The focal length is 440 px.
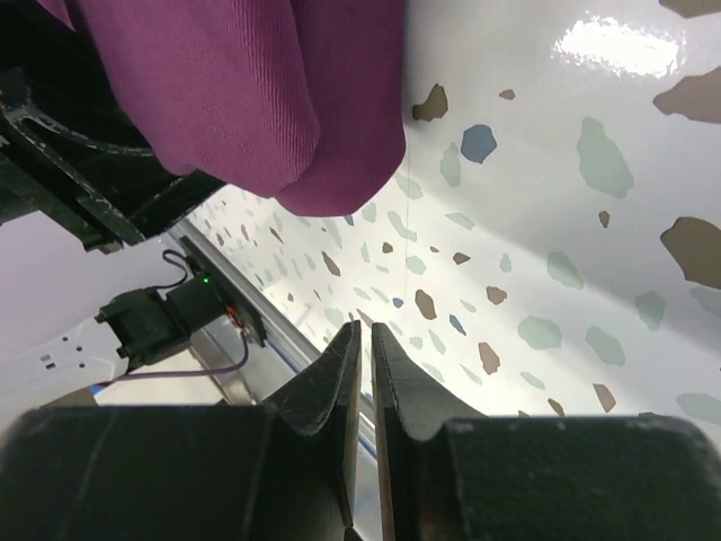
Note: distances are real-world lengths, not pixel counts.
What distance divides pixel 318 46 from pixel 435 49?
4.4cm

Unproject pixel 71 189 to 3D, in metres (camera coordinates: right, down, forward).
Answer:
(-0.134, -0.039, 0.197)

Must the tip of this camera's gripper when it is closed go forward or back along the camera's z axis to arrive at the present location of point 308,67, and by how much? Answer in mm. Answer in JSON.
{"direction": "back", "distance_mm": 37}

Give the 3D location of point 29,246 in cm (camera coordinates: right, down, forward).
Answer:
(-52.3, -4.8, 67.4)

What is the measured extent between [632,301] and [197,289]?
0.521 metres

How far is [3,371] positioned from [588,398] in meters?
0.510

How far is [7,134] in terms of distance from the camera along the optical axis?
16.5 centimetres

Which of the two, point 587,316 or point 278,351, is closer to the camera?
point 587,316

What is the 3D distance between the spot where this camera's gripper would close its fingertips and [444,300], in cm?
7.1

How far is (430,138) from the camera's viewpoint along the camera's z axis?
0.159 m

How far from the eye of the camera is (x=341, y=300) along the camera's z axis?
1.008 feet

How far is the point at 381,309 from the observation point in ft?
0.878

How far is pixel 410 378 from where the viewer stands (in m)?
0.094

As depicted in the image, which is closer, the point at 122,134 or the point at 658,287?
the point at 658,287

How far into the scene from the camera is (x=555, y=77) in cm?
11.3

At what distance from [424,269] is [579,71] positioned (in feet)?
0.376

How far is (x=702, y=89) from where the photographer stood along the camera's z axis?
0.302ft

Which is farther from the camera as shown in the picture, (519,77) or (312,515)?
(519,77)

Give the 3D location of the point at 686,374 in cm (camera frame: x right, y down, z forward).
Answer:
(9.4, 2.9, 13.0)

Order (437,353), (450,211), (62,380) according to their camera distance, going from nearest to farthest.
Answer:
1. (450,211)
2. (437,353)
3. (62,380)

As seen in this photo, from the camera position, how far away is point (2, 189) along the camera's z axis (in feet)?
0.604

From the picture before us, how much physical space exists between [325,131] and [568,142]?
0.220 feet

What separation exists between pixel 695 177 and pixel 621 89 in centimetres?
2.7

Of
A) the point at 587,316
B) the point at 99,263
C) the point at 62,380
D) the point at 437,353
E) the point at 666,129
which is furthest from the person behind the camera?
the point at 99,263

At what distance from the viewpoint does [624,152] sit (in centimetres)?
11.0

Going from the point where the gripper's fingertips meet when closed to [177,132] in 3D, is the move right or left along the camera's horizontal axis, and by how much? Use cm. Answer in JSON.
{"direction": "left", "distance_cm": 5.9}

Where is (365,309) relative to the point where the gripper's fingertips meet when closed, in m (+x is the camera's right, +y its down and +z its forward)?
(-0.001, 0.002, 0.135)
